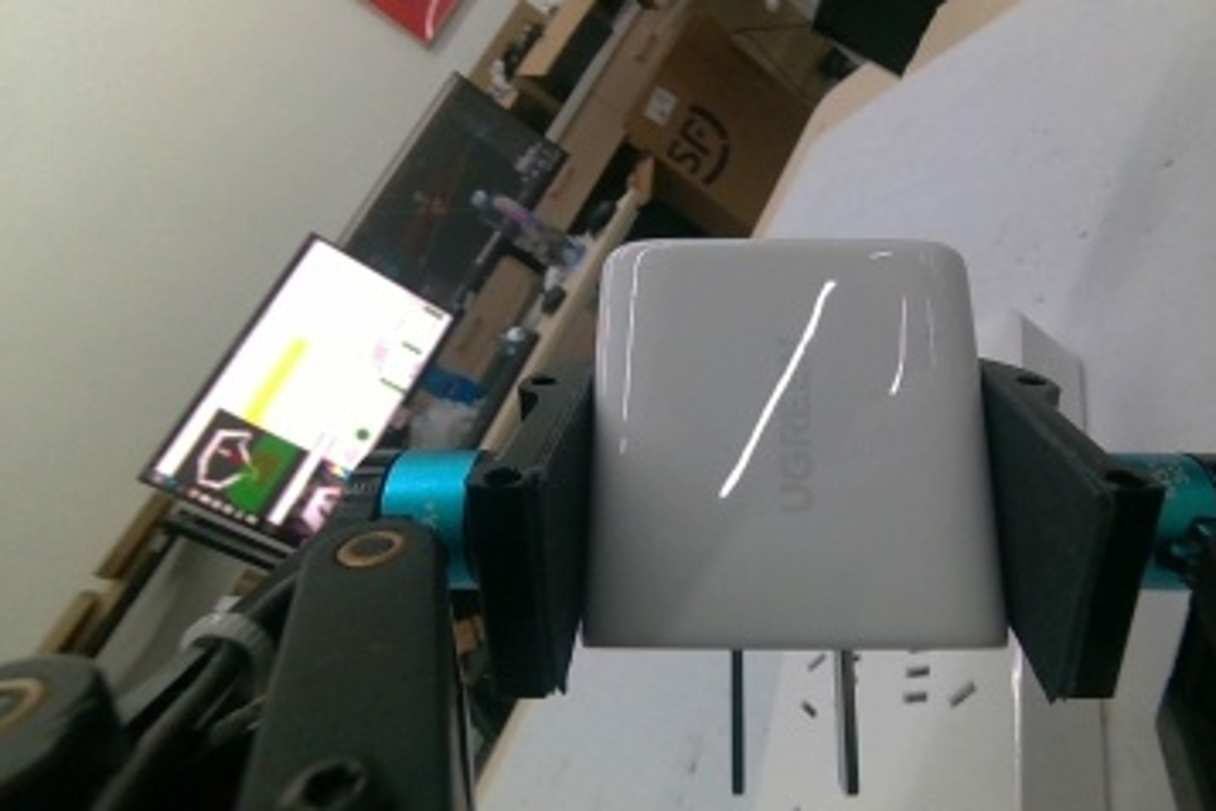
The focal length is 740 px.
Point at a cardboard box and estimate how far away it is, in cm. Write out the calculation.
Position in the image: (716, 117)
Opposite edges: (670, 202), (759, 65)
Span in the image = sqrt((759 - 670)^2 + (202 - 65)^2) = 163 px
Physical span ≈ 57.9 cm
Depth = focal length * physical span / span in the image = 740 * 57.9 / 163 = 262.9 cm
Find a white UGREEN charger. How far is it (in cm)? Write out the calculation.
Position in the image: (798, 526)
Opposite edges: (795, 240), (795, 645)
Span in the image = 645 - 240 = 405 px
Physical span ≈ 4.4 cm
Depth = focal length * physical span / span in the image = 740 * 4.4 / 405 = 8.0 cm
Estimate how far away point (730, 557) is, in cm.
7.4
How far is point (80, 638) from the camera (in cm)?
235.4
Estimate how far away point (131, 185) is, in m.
2.579
